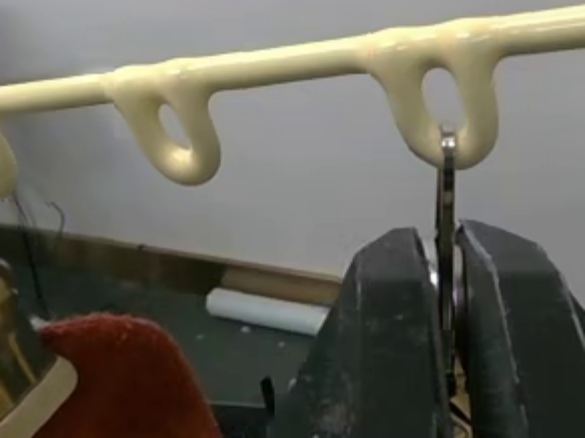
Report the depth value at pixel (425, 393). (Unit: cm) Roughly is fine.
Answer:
That's 7 cm.
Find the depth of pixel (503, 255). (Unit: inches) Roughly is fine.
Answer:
Roughly 3 in from the viewpoint.
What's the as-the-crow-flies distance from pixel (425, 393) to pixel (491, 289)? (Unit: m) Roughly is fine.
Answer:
The distance is about 0.02 m.
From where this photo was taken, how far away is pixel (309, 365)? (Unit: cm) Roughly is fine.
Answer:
I'd estimate 8 cm.
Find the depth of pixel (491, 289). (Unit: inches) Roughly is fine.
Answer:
Approximately 3 in.
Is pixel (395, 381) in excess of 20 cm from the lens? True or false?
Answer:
false
